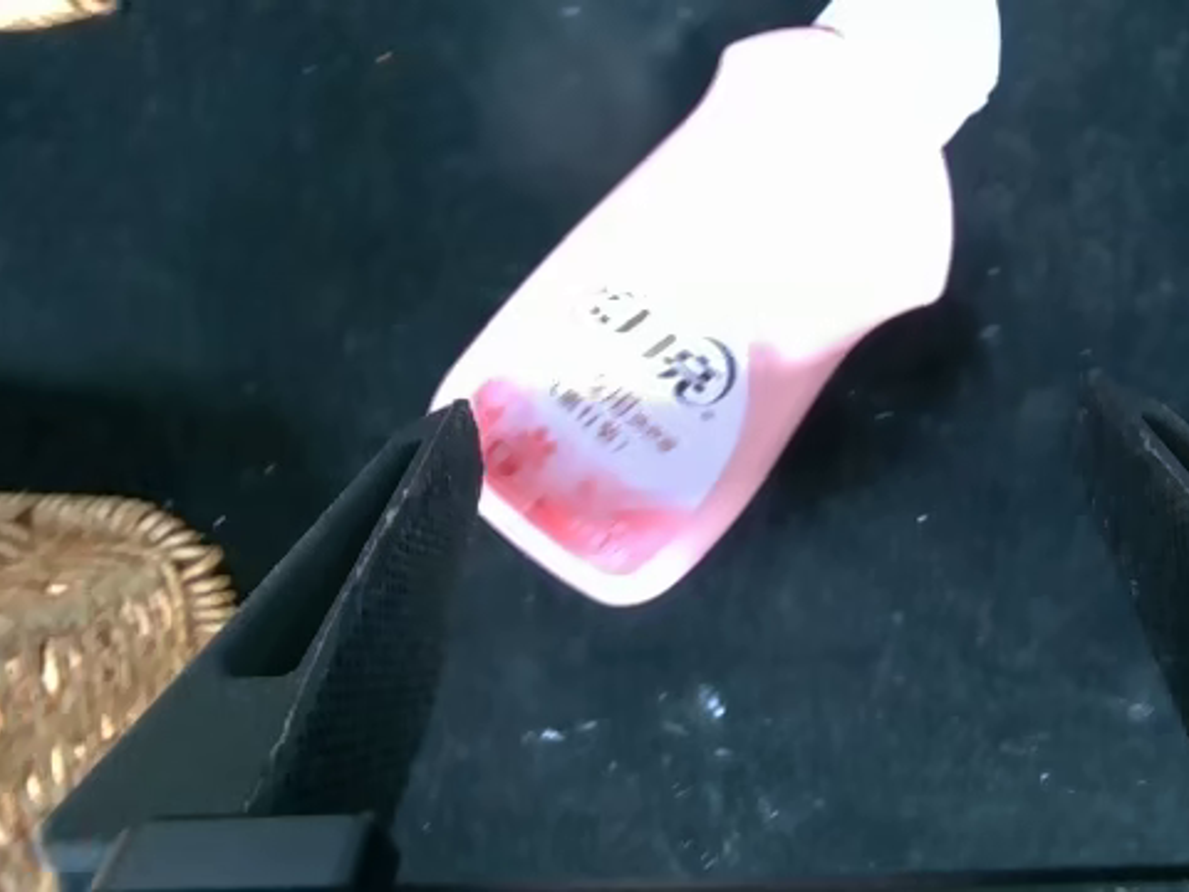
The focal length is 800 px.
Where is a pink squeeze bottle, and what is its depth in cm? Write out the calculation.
Position in the image: (640, 375)
Edge pixels: (637, 171), (844, 352)
Size in the image = √((844 − 637)² + (352 − 171)²) = 275 px
Actual size ≈ 4.5 cm
Depth = focal length × actual size ÷ size in the image = 800 × 4.5 ÷ 275 = 13.1 cm
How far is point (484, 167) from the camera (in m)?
0.15
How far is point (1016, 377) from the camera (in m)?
0.15
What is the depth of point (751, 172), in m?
0.12
